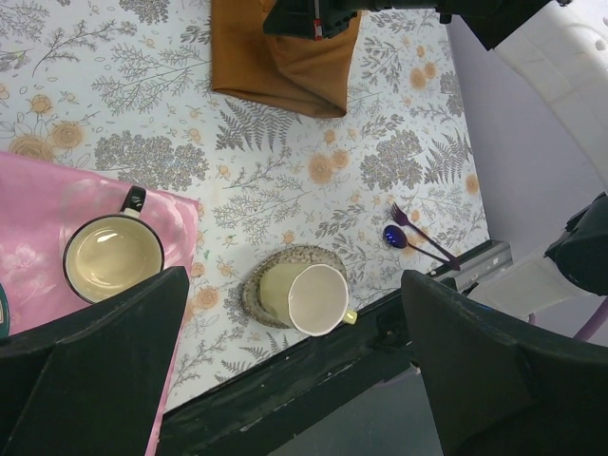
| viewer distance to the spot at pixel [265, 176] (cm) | 52.8 |
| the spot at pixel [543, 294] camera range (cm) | 40.8 |
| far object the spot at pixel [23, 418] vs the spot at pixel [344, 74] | spot at pixel [344, 74] |
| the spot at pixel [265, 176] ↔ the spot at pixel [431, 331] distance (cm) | 43.4 |
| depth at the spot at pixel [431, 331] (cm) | 11.6 |
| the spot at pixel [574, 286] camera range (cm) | 36.7 |
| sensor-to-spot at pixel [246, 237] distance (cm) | 51.3 |
